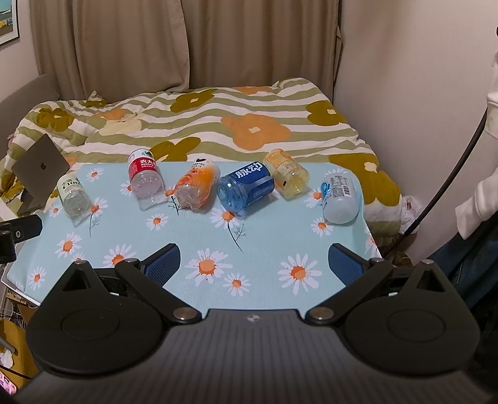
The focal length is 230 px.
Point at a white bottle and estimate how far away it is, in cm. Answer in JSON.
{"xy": [339, 204], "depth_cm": 35.2}
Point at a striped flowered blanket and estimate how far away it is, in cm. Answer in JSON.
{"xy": [237, 124], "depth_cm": 95.7}
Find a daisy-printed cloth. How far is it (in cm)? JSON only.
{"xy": [265, 257], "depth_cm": 33.8}
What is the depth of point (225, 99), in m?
1.10
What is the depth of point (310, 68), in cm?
137.3
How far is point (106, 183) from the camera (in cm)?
45.5
